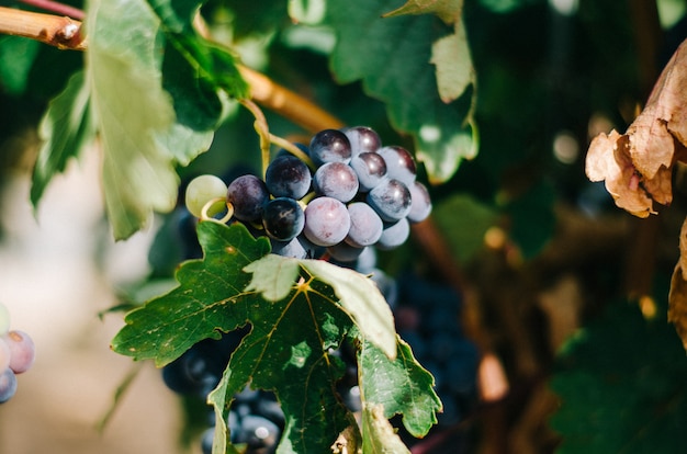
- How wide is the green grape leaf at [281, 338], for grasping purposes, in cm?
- 9.2 cm
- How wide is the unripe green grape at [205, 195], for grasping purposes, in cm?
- 1.4 cm
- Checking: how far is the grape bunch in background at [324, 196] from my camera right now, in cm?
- 33.9 cm
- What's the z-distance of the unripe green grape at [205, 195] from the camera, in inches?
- 13.5 in
